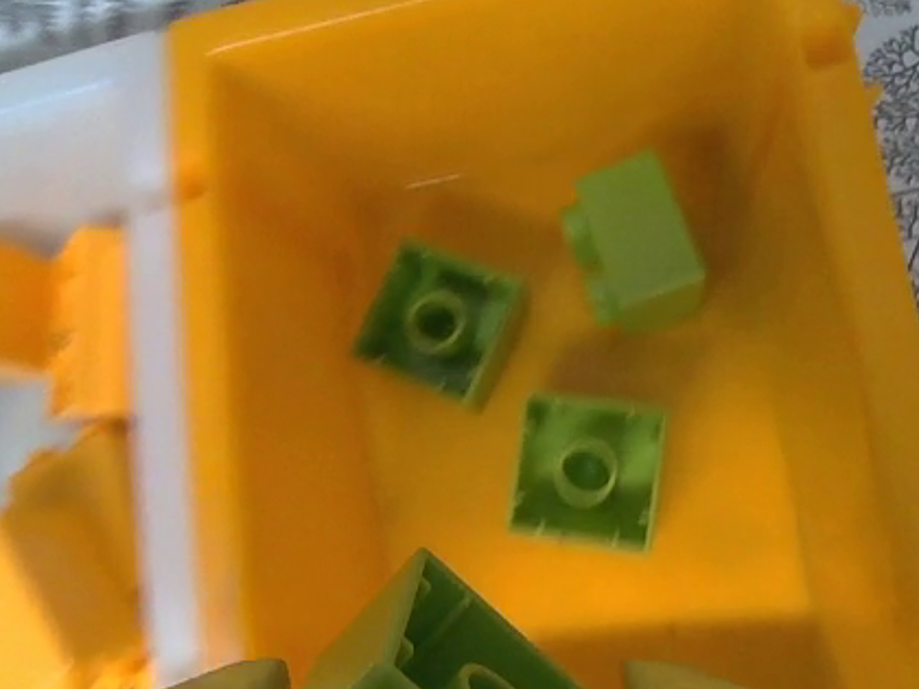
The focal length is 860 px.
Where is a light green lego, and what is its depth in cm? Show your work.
Location: (589, 456)
Edges: (519, 461), (656, 478)
Span in pixels = sqrt((656 - 519)^2 + (478 - 461)^2) = 138 px
True span ≈ 3.0 cm
Depth = focal length * true span / span in pixels = 860 * 3.0 / 138 = 18.7 cm
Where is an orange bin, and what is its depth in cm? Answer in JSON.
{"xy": [427, 101], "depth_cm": 18.4}
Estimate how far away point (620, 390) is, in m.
0.21
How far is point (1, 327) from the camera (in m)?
0.21
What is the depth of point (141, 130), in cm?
16.4
